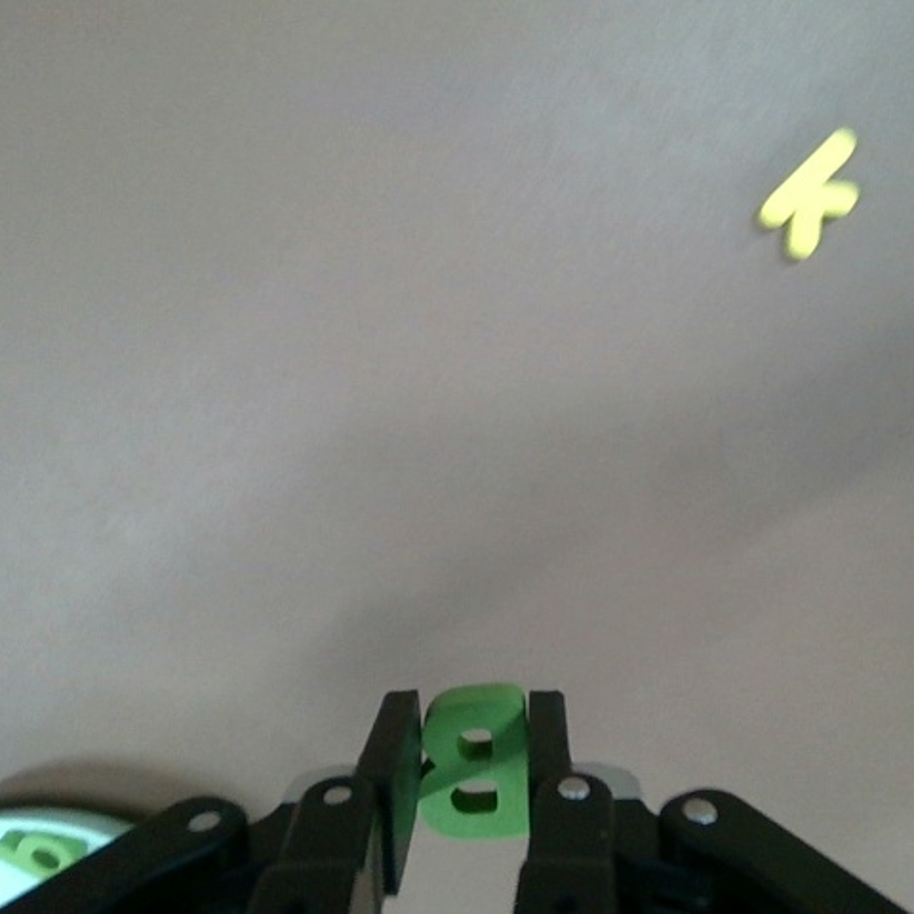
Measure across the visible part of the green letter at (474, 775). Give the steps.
Actual span ~ 3.1 cm
Endpoints: (474, 686), (474, 838)
Span in the image = 838 - 686 = 152 px
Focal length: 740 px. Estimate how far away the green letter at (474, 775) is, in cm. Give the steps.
Distance = focal length * actual span / span in the image = 740 * 3.1 / 152 = 15.1 cm
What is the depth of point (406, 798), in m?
0.136
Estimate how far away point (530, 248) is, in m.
0.245
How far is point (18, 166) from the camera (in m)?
0.249
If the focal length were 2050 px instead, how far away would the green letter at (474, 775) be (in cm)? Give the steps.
Distance = focal length * actual span / span in the image = 2050 * 3.1 / 152 = 41.8 cm
